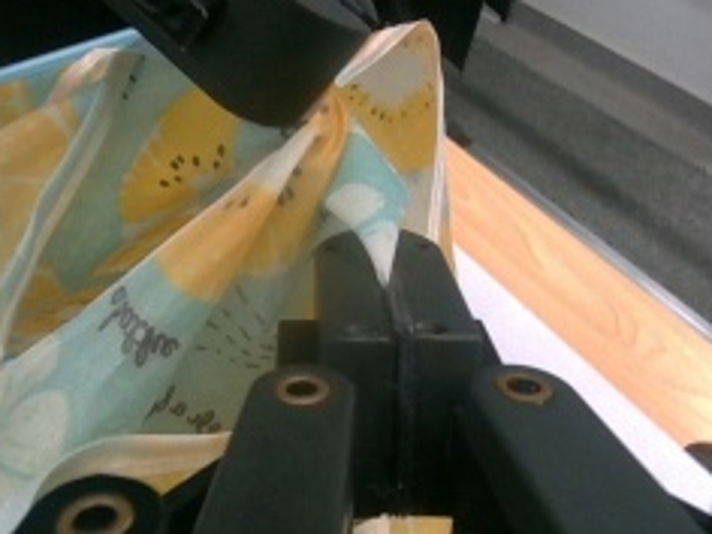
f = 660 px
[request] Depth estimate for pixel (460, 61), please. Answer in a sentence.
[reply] The depth is 1827 millimetres.
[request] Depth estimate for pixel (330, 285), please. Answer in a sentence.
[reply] The depth is 94 millimetres.
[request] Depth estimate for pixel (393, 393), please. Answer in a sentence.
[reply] The depth is 82 millimetres.
